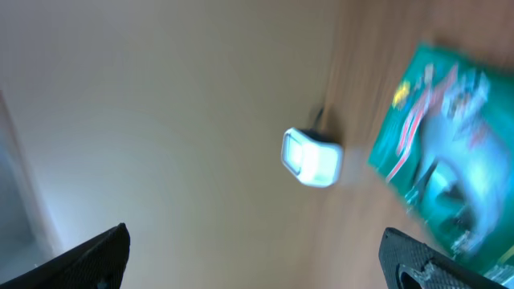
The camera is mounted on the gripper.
Q1. What direction, left or right, puts the gripper in line with the bag located at 446,189?
A1. right

Q2. What direction, left or right, puts the gripper in line with the scanner located at 313,156?
A2. right

Q3. Approach-axis distance from fingertips to the bag located at 446,189, please. Report lengths in cm.
A3. 9.9 cm

Q4. How far ahead, along the approach direction, is the scanner located at 313,156 from the gripper fingers? Report lengths in cm.
A4. 37.9 cm

